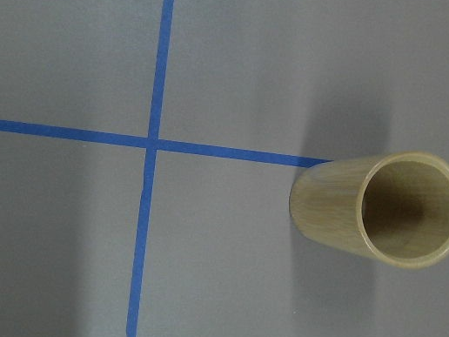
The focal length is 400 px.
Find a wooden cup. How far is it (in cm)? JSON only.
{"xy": [422, 216], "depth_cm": 32.4}
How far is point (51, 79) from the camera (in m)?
0.370
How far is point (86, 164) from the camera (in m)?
0.376
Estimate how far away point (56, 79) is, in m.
0.370
